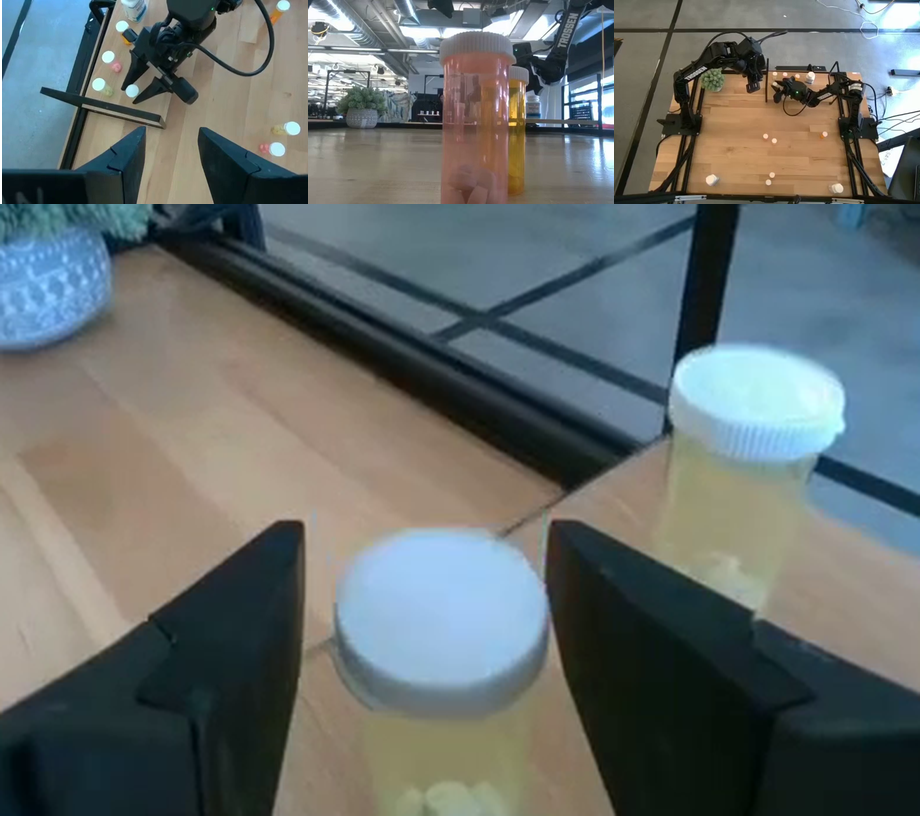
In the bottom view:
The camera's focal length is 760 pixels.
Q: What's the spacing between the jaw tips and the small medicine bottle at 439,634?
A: Around 24mm, I'd say.
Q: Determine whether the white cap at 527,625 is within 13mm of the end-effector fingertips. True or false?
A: False
